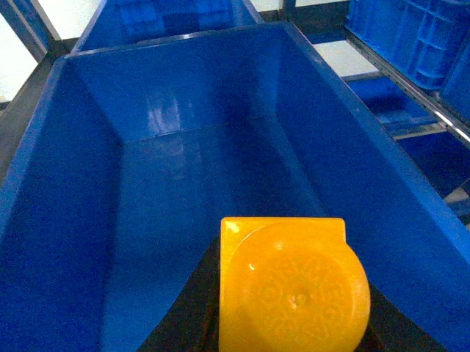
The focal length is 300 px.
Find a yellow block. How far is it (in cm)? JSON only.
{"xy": [296, 293], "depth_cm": 6.3}
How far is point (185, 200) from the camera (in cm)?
45.7
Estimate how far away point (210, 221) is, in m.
0.430
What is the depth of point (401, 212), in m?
0.247
